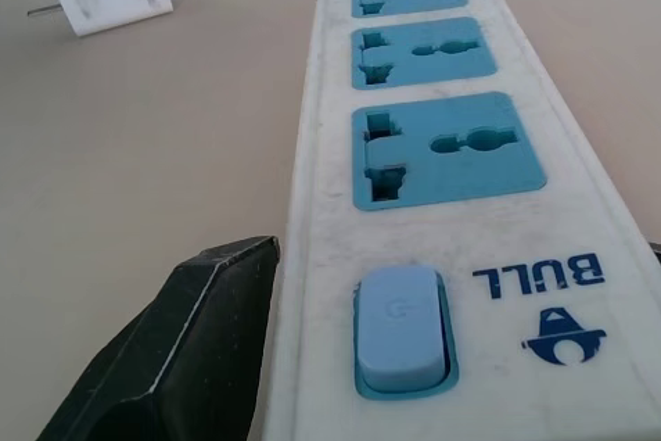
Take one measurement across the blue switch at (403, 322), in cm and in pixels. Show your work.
Actual span ≈ 1.7 cm
Edge pixels: (402, 267), (406, 397)
Span in pixels = √((406 − 402)² + (397 − 267)²) = 130 px
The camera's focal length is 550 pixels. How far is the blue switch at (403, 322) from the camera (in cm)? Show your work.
Distance from the camera = focal length × actual span ÷ span in pixels = 550 × 1.7 ÷ 130 = 7.2 cm
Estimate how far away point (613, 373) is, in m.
0.065
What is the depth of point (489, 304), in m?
0.074
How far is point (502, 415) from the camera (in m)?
0.063
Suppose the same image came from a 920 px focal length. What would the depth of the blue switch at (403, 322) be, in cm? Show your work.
Distance from the camera = focal length × actual span ÷ span in pixels = 920 × 1.7 ÷ 130 = 12.0 cm
